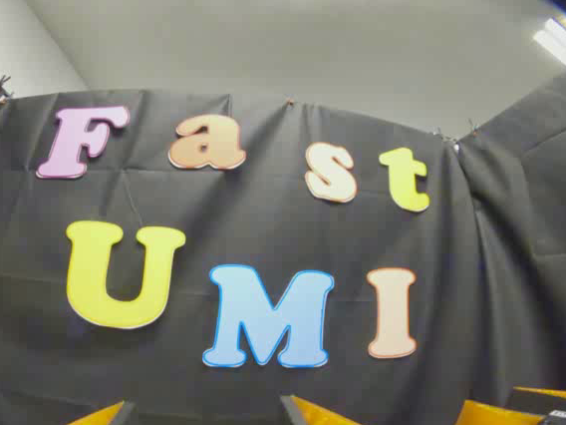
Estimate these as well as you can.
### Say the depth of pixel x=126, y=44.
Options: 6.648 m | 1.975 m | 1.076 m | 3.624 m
1.975 m

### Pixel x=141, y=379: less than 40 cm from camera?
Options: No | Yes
No

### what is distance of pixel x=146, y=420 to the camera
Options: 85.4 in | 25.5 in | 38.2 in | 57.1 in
25.5 in

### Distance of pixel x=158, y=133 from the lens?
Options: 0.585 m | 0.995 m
0.995 m

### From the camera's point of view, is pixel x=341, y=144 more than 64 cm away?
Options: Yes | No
Yes

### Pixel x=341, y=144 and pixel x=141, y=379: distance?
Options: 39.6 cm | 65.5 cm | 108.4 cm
108.4 cm

